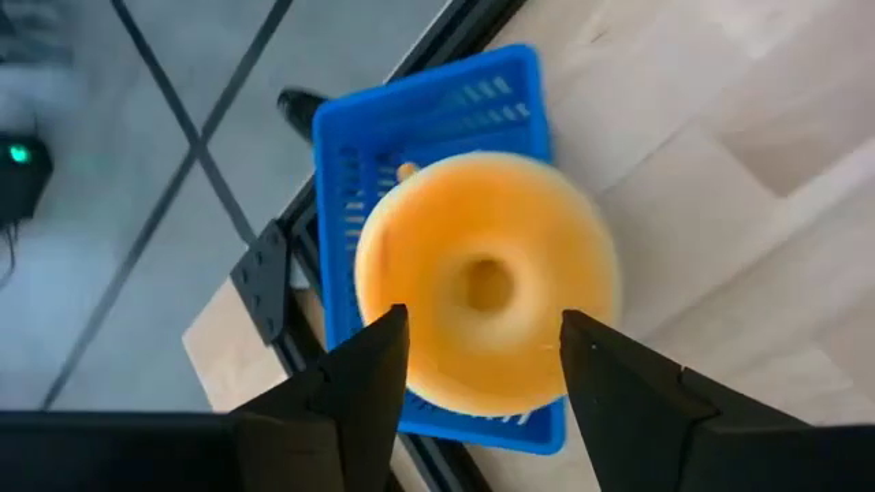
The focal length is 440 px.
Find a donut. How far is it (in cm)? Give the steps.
Location: (484, 250)
Edge pixels: (459, 156), (516, 412)
Size in pixels = √((516 - 459)² + (412 - 156)²) = 262 px
Physical size ≈ 7.7 cm
Distance = focal length · physical size / size in pixels = 440 · 7.7 / 262 = 12.9 cm
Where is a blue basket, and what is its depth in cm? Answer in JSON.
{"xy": [462, 108], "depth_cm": 20.2}
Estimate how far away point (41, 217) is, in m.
2.495
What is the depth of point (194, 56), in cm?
175.4
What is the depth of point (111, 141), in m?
2.100
